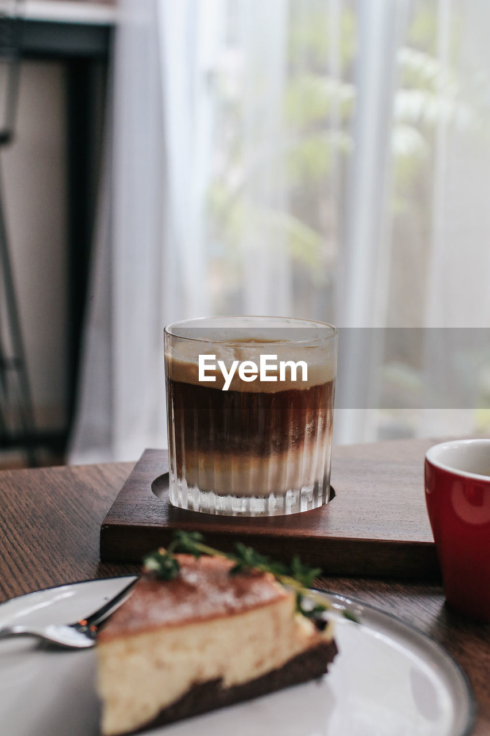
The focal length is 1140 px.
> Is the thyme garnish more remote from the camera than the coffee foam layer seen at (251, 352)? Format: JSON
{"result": false}
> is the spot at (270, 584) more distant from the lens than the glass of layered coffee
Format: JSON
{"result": false}
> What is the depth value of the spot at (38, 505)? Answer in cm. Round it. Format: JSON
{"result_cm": 57}
